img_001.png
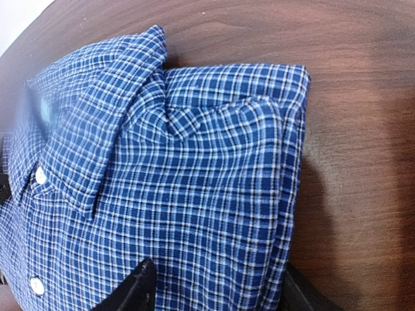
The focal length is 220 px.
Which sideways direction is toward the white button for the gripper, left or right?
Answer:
left
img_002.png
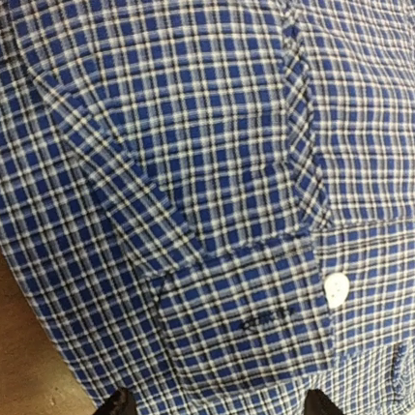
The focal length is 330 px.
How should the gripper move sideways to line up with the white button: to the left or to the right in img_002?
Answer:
right
